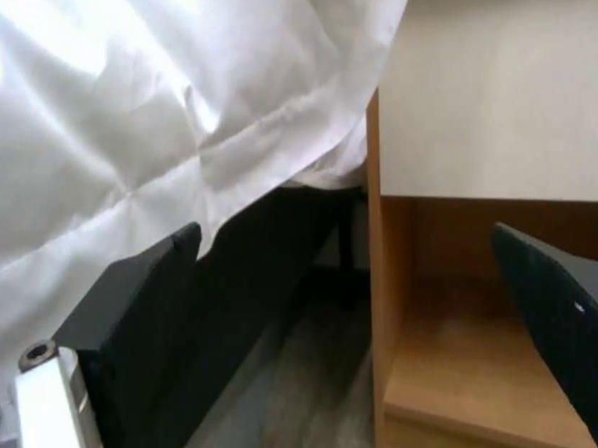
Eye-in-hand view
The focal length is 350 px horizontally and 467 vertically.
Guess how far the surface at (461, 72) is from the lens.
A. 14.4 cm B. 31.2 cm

B. 31.2 cm

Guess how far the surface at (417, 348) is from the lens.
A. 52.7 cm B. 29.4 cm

A. 52.7 cm

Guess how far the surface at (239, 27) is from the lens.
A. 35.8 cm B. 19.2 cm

B. 19.2 cm

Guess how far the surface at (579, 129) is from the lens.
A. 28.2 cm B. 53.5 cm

A. 28.2 cm

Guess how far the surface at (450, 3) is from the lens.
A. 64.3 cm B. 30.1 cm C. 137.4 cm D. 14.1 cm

B. 30.1 cm

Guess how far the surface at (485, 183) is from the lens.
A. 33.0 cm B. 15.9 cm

A. 33.0 cm

